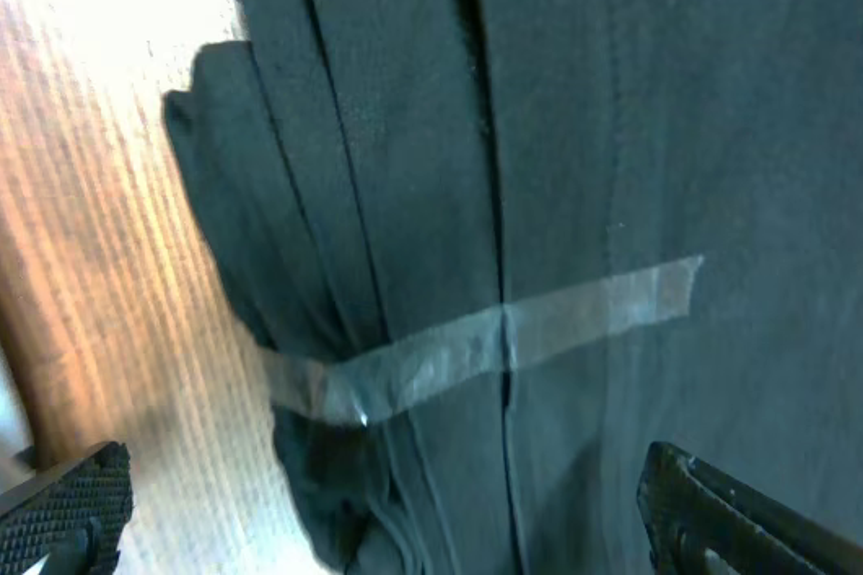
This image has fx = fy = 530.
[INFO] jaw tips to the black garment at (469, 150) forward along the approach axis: 3 inches
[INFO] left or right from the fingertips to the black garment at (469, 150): right
